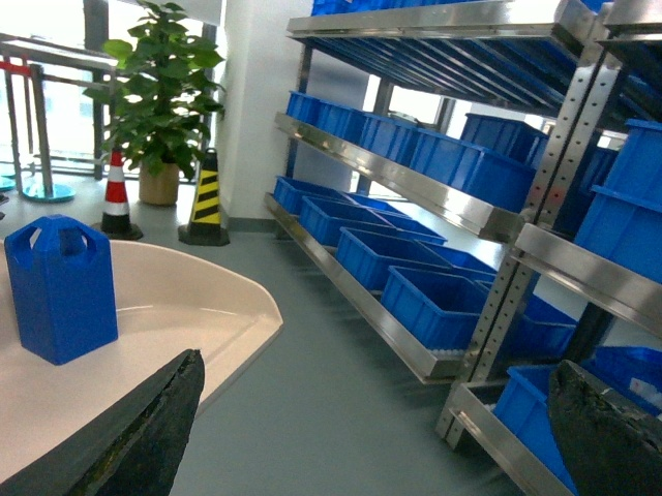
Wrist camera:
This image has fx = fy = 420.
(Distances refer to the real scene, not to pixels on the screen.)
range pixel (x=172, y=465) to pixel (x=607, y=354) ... 5.8 feet
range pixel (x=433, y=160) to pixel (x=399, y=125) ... 1.0 feet
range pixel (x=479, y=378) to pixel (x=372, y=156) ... 3.2 feet
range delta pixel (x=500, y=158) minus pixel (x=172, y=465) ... 3.9 feet
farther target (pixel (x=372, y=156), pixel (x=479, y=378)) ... pixel (x=372, y=156)
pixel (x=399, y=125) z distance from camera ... 5.5 feet
